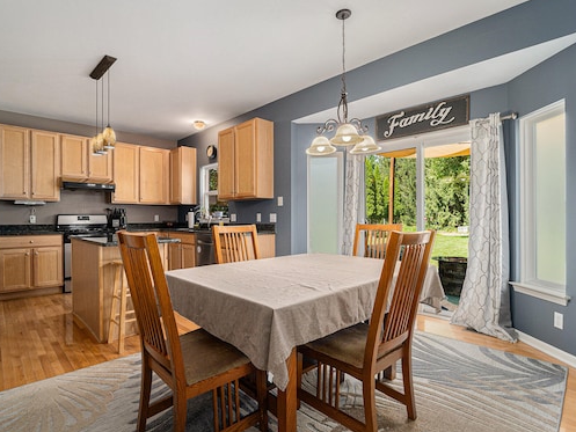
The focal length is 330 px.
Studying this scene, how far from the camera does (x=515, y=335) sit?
10.1ft

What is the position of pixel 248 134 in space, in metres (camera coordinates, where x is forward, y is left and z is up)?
(4.38, 0.53, 1.07)

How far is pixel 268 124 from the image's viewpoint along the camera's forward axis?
14.5 feet

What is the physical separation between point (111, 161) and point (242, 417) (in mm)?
4772

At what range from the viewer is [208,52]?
310cm

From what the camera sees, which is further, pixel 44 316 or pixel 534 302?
pixel 44 316

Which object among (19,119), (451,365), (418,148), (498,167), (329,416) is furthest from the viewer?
(19,119)

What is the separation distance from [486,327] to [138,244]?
3171mm

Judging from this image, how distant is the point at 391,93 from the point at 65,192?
491 cm

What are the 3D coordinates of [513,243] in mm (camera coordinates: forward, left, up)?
(3203, -2035, -253)

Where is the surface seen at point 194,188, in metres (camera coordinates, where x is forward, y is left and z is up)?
(5.91, 1.70, 0.50)

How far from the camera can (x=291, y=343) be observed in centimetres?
132

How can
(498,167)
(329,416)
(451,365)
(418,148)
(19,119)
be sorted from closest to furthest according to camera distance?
(329,416)
(451,365)
(498,167)
(418,148)
(19,119)

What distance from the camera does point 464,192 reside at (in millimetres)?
3649

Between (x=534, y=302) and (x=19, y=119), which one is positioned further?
(x=19, y=119)

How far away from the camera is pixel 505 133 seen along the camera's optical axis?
326 cm

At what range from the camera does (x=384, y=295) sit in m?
1.46

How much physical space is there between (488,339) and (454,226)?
3.91ft

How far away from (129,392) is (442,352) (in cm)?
233

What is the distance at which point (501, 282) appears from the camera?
10.4ft

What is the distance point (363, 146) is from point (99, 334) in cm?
268

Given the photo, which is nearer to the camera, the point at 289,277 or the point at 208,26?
the point at 289,277

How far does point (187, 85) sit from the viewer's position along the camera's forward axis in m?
3.83
